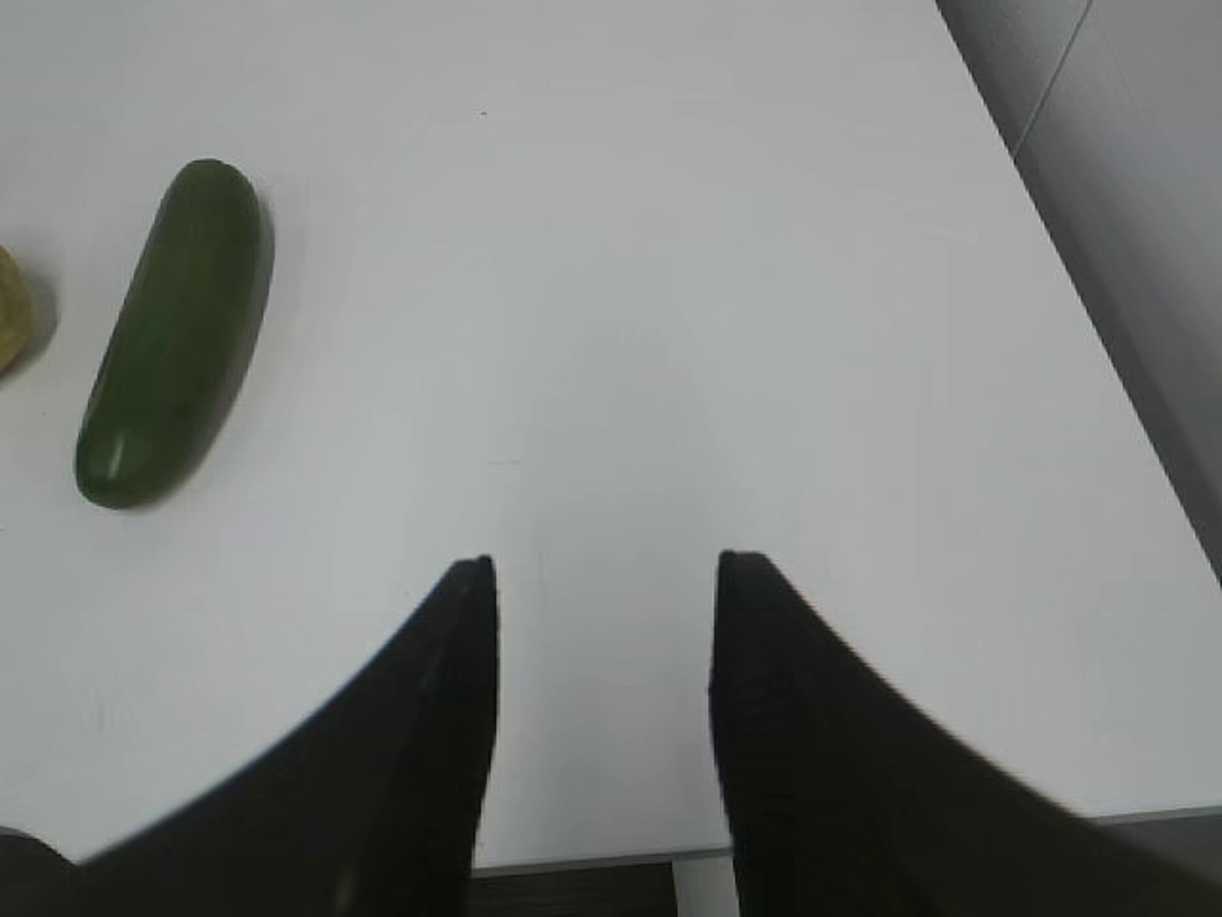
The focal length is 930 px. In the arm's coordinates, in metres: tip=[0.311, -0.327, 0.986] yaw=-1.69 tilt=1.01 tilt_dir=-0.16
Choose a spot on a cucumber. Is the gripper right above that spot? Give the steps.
Cucumber: at (174, 331)
Where the gripper would land: (554, 872)
Gap right in the image ≈ -0.154 m
Gap up in the image ≈ 0.196 m
Image right, in the arm's axes = (cos(yaw), sin(yaw)) = (cos(-1.69), sin(-1.69)) = (-0.119, -0.993)
Image up, in the arm's axes = (-sin(yaw), cos(yaw)) = (0.993, -0.119)
Move = gap right × image right + gap up × image up = -0.154 × (-0.119, -0.993) + 0.196 × (0.993, -0.119) = (0.213, 0.130) m
New position = tip + move = (0.311, -0.327) + (0.213, 0.130) = (0.524, -0.197) m
Length of the move = √(0.213² + 0.130²) = 0.250 m
Lined up (within 0.02 m)? 0.250 ≥ 0.02, so no
